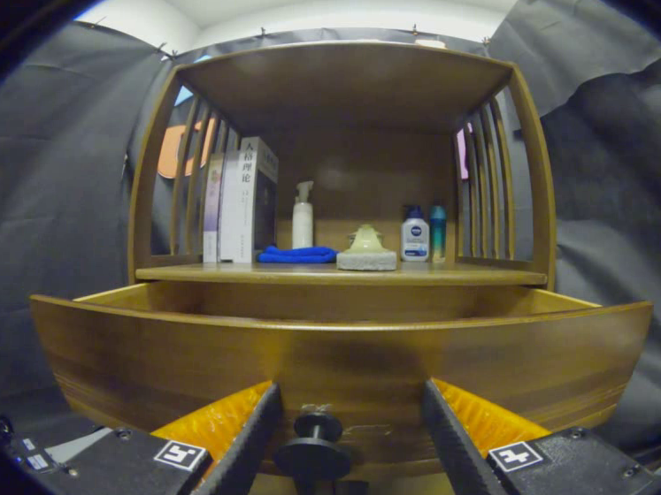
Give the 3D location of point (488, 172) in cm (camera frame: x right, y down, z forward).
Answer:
(27.7, -16.2, 44.0)

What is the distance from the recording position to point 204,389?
0.139 m

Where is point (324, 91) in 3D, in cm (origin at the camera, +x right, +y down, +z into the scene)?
(-2.1, -35.2, 47.6)

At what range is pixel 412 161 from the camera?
0.641 metres

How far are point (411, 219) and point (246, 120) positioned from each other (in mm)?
470

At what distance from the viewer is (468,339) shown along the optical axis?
132 mm

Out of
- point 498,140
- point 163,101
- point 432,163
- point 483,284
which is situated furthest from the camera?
point 432,163

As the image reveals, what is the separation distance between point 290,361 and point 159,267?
33.0 cm

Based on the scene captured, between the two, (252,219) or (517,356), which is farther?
(252,219)

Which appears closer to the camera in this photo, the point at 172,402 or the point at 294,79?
the point at 172,402

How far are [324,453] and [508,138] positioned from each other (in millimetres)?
1211

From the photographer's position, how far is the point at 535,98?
0.682 metres

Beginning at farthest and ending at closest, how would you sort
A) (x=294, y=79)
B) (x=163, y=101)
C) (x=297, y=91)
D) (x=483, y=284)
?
(x=297, y=91)
(x=294, y=79)
(x=163, y=101)
(x=483, y=284)

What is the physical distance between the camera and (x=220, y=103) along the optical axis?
495 mm

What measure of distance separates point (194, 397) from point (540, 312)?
0.350 metres

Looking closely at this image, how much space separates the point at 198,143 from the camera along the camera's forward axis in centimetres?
46.3

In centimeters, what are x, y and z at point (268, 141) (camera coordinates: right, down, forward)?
(-16.1, -31.0, 66.9)

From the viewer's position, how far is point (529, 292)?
283 mm

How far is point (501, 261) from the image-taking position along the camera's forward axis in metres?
0.404

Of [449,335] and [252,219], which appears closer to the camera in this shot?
[449,335]

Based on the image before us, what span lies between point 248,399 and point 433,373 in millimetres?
98

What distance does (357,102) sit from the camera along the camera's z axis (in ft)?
1.708

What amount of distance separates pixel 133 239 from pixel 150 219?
0.048m
